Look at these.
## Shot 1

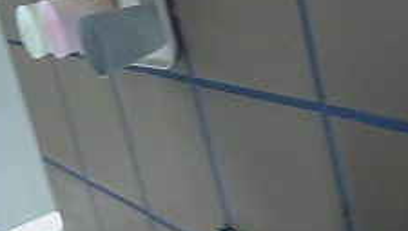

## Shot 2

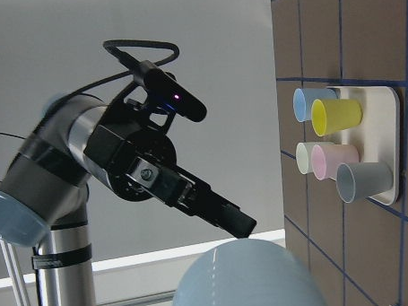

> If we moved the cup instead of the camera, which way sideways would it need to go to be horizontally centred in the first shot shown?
Right
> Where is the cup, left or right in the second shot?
Right
